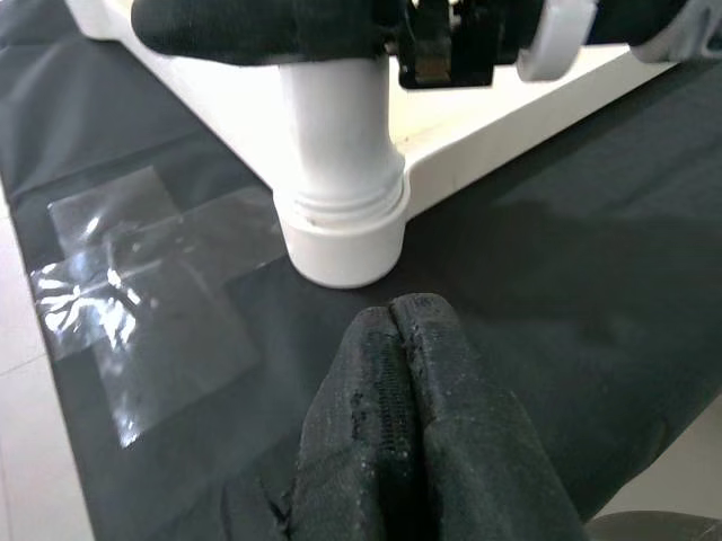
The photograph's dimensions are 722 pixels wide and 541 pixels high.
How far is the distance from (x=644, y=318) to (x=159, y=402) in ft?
0.643

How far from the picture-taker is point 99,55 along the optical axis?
33.9 centimetres

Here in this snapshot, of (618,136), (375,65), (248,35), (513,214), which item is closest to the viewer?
(248,35)

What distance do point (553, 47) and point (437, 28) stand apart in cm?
2.7

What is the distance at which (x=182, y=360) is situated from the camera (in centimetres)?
17.8

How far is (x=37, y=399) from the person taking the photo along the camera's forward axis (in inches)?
7.01

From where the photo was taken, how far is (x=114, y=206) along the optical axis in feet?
0.771

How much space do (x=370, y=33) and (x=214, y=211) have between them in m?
0.154

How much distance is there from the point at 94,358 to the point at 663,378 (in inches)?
8.78

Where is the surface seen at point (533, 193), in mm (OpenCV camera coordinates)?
(86, -43, 240)

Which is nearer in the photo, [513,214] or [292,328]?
[292,328]

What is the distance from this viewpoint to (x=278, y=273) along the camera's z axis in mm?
205

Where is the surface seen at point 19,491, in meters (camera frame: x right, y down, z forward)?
(-0.121, 0.075, 0.158)

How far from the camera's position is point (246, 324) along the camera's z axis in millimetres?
189

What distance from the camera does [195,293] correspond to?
0.199 metres

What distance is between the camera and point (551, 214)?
0.756 ft

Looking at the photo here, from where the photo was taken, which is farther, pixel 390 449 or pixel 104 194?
pixel 104 194

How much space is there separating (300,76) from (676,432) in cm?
18.4

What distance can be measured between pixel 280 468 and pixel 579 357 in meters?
0.119

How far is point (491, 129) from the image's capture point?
21.6 cm

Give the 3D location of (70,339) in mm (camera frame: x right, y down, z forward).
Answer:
(-122, 26, 186)

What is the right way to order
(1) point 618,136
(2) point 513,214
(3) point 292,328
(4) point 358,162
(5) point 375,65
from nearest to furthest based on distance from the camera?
(5) point 375,65
(4) point 358,162
(3) point 292,328
(2) point 513,214
(1) point 618,136

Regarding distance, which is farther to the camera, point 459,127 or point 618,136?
point 618,136
